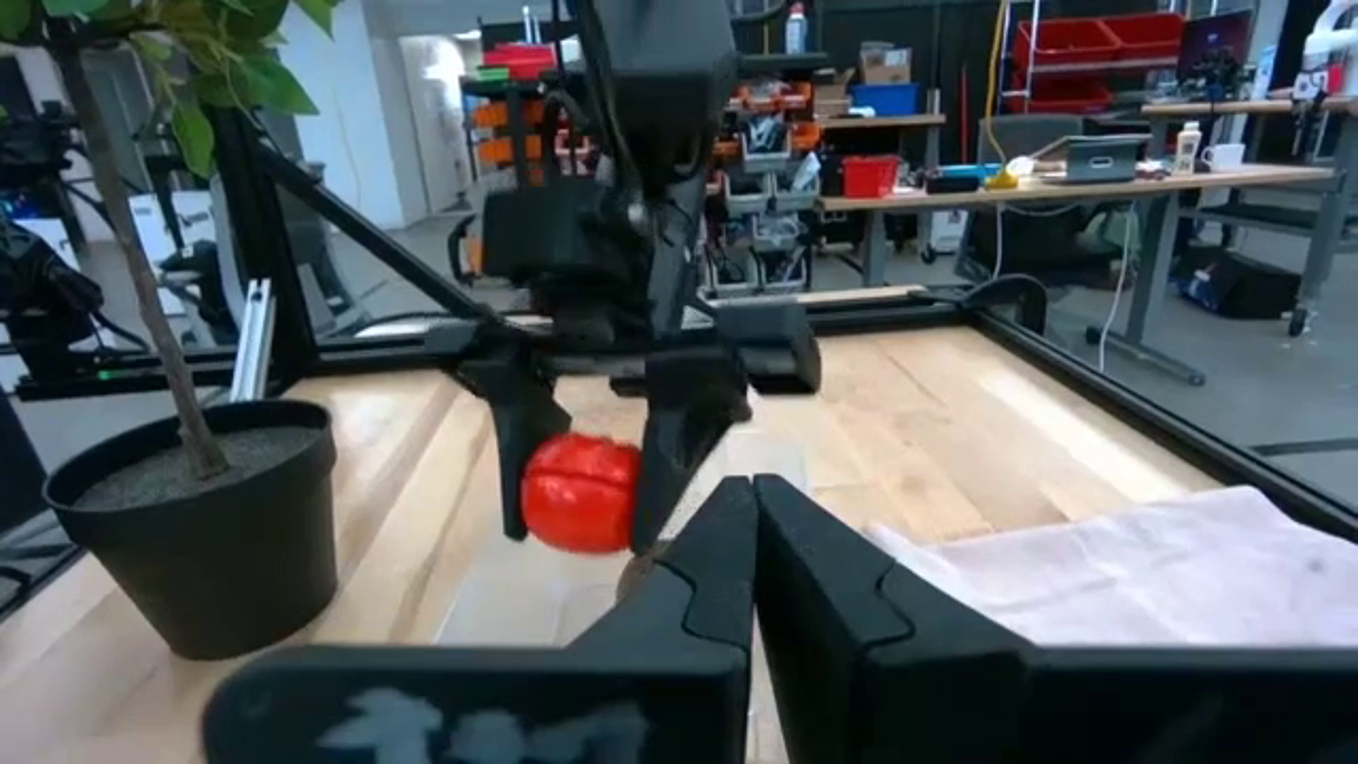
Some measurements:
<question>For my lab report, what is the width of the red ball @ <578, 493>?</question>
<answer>Around 4.4 cm across.</answer>
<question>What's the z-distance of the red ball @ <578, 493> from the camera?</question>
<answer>The camera is 26.6 cm from the red ball @ <578, 493>.</answer>
